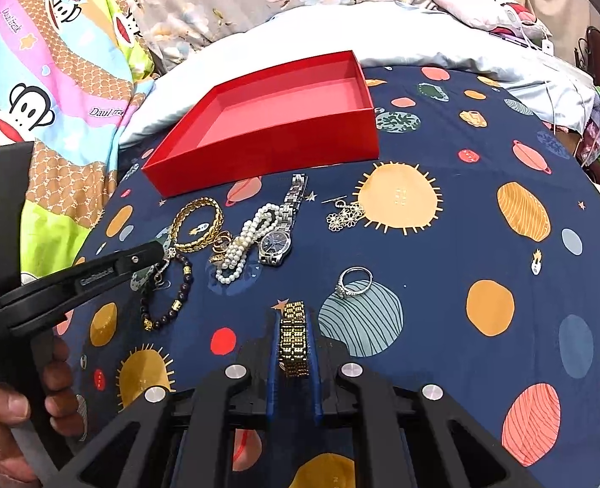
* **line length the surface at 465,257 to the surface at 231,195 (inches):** 8.1
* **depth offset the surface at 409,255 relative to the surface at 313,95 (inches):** -7.1
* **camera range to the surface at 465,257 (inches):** 5.7
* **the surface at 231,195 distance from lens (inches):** 9.6
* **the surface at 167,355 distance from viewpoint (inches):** 6.3
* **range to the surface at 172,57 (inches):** 35.7
